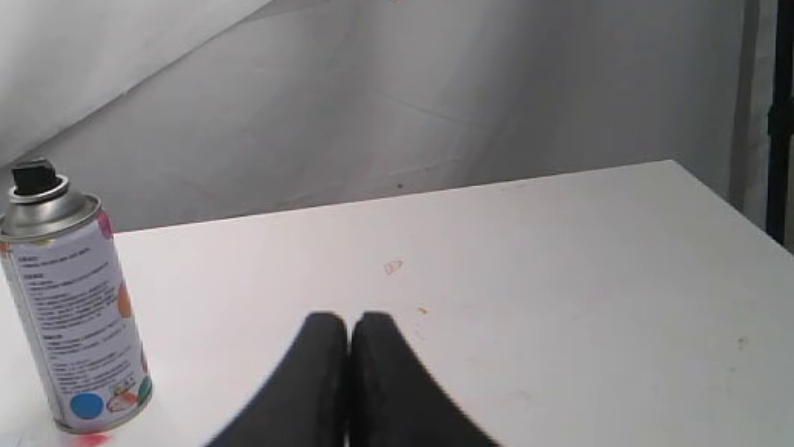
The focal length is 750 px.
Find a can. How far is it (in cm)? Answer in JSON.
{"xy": [54, 237], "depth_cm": 40.3}
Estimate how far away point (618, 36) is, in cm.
95.3
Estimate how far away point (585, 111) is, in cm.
99.3
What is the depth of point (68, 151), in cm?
96.7
